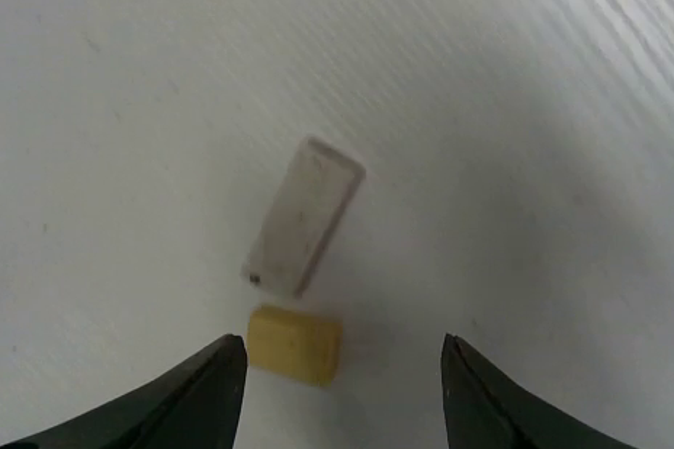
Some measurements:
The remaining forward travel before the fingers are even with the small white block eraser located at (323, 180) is 6 cm.
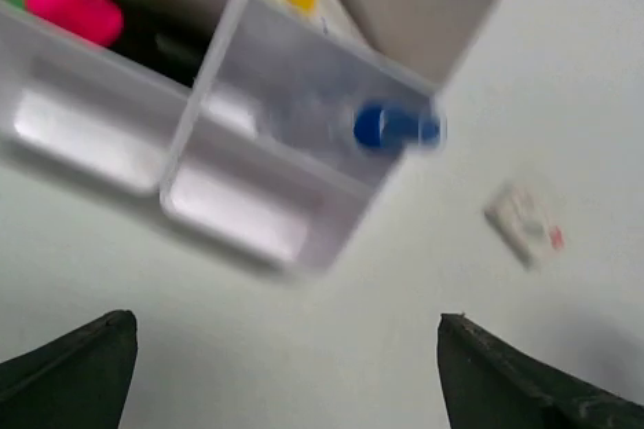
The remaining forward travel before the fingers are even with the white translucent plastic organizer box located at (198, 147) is 18 cm.
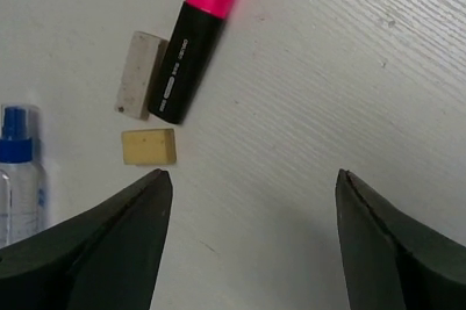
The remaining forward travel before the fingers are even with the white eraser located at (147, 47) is 14 cm.
